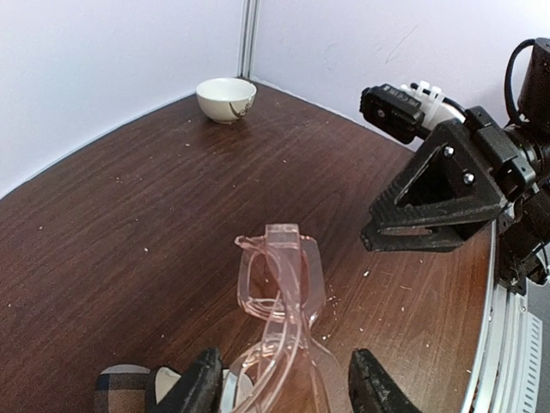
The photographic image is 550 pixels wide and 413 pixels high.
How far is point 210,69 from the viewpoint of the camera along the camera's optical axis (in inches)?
25.99

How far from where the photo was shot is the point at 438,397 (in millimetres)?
241

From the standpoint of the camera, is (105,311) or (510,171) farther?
(105,311)

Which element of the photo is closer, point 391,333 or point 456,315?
point 391,333

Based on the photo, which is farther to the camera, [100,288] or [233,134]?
[233,134]

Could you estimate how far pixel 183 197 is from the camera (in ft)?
1.291

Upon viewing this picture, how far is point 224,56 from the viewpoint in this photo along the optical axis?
2.221 feet

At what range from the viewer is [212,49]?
0.627 metres

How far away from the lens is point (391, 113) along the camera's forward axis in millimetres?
209

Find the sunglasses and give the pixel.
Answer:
(280, 284)

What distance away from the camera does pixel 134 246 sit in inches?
12.80

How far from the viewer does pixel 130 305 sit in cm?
27.3

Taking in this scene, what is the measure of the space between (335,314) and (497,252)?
328mm

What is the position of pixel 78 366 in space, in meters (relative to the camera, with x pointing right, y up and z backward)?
(-0.205, -0.152, -0.214)

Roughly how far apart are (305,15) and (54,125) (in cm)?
60.2

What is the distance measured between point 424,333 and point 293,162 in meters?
0.332

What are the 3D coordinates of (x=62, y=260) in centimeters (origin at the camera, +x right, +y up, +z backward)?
(-27.8, -5.7, -29.0)

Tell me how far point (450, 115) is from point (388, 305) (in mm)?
226
